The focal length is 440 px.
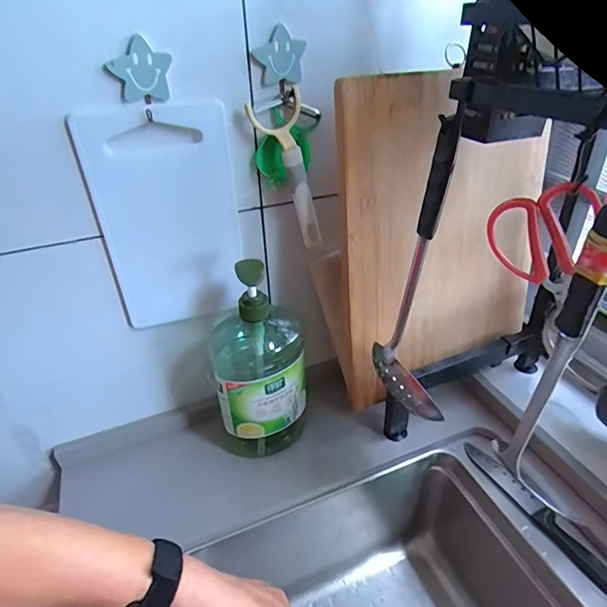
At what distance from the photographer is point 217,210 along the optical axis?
1.660ft

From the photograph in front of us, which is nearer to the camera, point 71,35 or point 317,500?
point 71,35

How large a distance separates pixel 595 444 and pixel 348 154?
459 millimetres

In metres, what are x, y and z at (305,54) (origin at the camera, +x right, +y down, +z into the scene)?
(0.002, -0.264, 0.464)

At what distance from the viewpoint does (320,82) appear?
0.48 m

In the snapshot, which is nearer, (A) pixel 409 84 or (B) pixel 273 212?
(A) pixel 409 84

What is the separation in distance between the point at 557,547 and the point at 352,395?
28.5 cm

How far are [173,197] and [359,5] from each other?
298 mm

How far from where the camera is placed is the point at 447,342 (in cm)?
61.8

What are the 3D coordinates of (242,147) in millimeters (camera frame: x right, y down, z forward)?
(-67, -174, 485)

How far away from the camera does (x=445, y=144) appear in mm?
374

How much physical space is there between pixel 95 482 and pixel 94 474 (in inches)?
0.43

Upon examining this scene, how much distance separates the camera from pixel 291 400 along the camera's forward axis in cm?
56.5

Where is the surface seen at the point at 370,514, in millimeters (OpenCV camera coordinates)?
(97, 303, 628)

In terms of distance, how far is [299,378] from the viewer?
566mm

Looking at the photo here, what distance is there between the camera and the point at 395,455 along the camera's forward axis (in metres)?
0.59

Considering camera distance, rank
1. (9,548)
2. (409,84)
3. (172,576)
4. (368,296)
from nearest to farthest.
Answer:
(9,548) → (172,576) → (409,84) → (368,296)

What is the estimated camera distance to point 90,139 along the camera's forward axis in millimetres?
420

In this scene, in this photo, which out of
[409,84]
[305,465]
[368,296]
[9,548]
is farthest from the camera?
[305,465]

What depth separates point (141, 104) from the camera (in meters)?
0.43

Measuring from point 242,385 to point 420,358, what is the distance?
25.0cm

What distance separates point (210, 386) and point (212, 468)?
0.389ft

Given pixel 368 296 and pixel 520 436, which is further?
pixel 368 296
